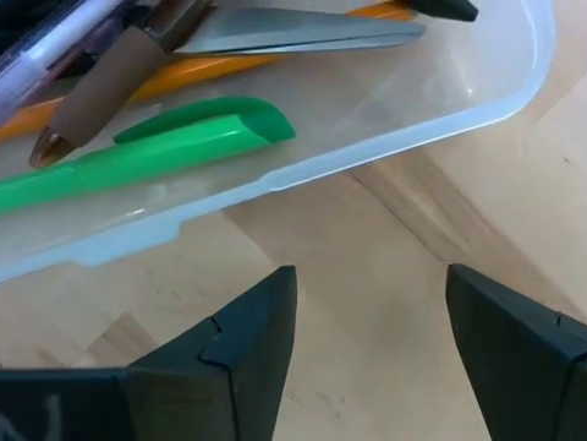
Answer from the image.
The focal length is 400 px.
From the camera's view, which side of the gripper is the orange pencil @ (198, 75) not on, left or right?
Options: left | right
right
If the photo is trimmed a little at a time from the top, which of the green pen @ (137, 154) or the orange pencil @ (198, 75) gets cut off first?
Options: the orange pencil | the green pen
the orange pencil
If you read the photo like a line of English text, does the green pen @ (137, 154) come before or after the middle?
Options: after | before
before
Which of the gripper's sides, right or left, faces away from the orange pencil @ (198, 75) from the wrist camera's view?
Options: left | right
right
